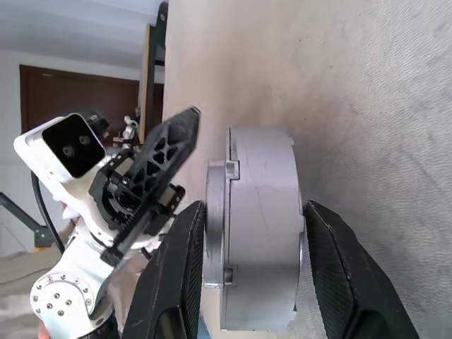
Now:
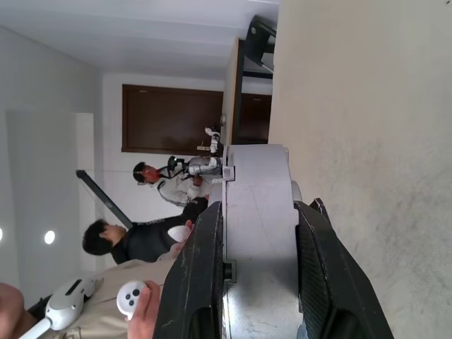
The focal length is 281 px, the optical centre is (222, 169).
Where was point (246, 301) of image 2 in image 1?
moved
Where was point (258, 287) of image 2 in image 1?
moved
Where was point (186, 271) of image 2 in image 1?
on the gripper
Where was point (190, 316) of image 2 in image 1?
on the gripper
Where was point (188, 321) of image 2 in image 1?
on the gripper
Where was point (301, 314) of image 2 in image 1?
on the gripper
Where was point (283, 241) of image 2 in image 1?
moved
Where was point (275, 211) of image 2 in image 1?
moved
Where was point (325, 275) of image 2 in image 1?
on the gripper
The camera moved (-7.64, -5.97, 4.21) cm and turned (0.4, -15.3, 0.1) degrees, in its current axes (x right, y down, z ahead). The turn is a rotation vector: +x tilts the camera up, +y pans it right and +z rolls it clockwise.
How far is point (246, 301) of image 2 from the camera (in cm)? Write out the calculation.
Same point in image 1: it moved, so can't triangulate
Estimated depth ≈ 8.4 cm
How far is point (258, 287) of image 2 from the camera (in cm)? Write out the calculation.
Same point in image 1: it moved, so can't triangulate
Estimated depth ≈ 8.4 cm
